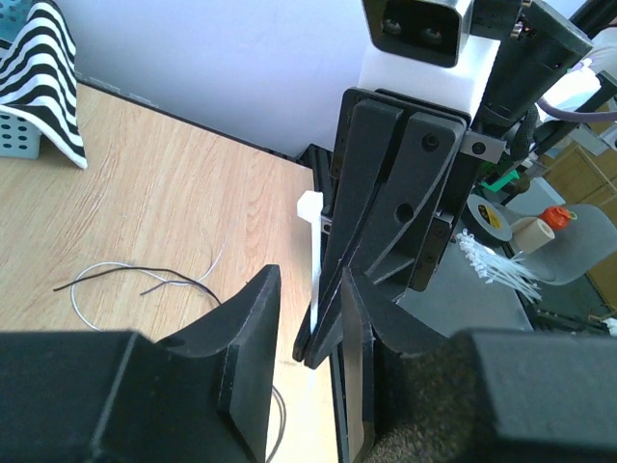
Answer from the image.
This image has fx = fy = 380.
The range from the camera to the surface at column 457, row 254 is 819 mm.
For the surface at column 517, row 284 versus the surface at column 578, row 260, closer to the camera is the surface at column 517, row 284.
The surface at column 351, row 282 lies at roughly 120 mm from the camera.
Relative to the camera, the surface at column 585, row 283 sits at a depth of 2601 mm.
